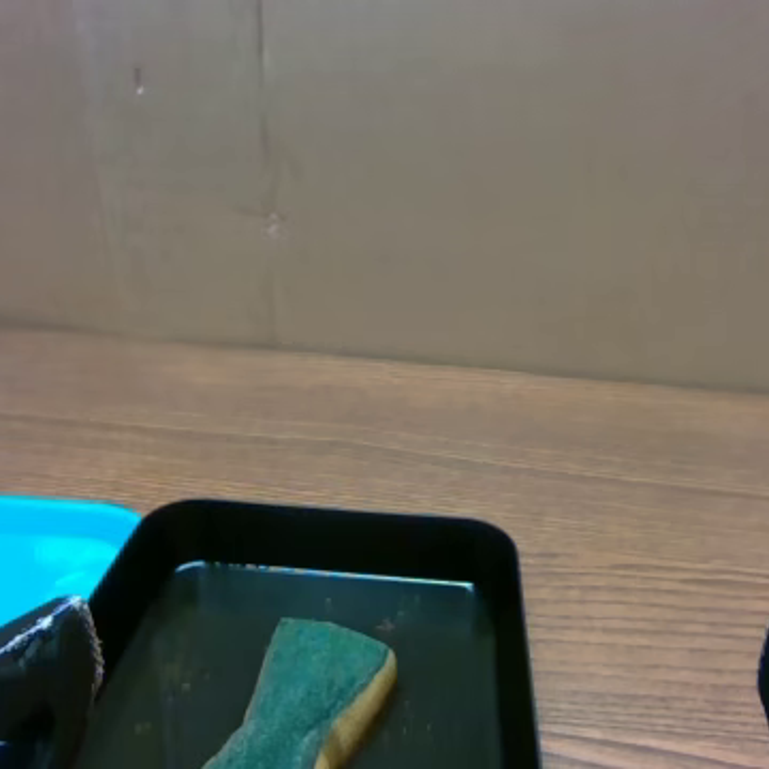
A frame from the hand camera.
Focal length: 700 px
Q1. I'm trying to aim at the sponge located at <330, 669> — tell me the sideways and up/down shift. Answer in centimeters. Digits only. Count right and down as positive.
A1. -4.0, 15.2

Q2. What is the distance that the fingertips are from the glossy black tray located at <225, 567>? Answer in centimeters. Digits only.
A2. 29.9

Q3. If the hand keeps moving straight where it points, how far until the fingertips are level with the sponge located at <330, 669>? Answer in centimeters. Digits only.
A3. 13.5

